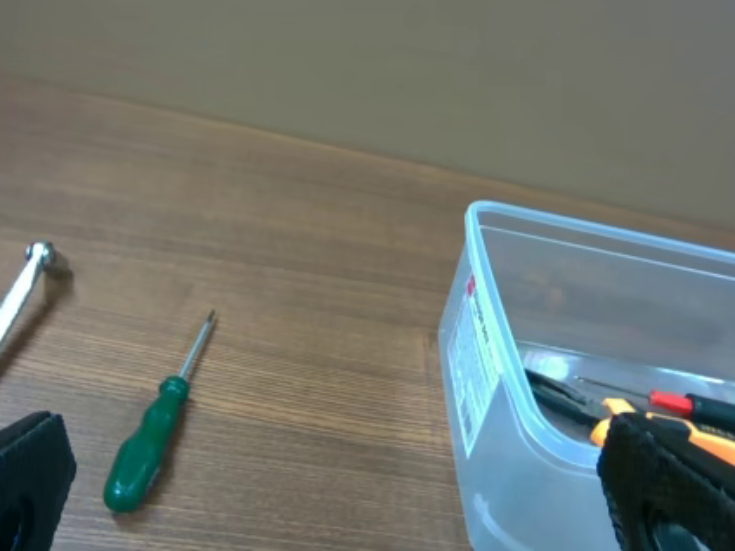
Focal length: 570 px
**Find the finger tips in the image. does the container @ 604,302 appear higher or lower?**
higher

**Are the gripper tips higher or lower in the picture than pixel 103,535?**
higher

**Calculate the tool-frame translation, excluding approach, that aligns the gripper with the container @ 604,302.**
17.4 centimetres to the right, 12.7 centimetres down

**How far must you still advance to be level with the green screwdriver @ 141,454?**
about 11.2 centimetres

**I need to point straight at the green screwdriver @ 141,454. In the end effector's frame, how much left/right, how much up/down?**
8.9 centimetres to the left, 12.4 centimetres down

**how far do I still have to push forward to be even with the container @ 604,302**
about 24.5 centimetres

